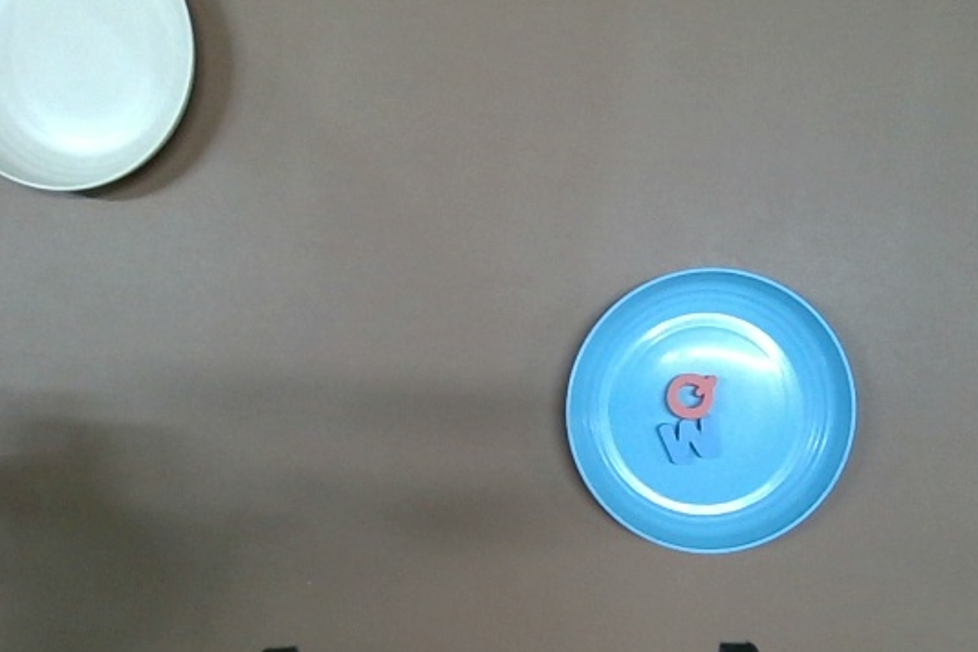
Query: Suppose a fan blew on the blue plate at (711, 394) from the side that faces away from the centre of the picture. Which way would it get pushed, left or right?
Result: left
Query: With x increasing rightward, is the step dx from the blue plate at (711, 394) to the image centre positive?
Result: no
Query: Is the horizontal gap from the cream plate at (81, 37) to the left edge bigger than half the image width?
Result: no
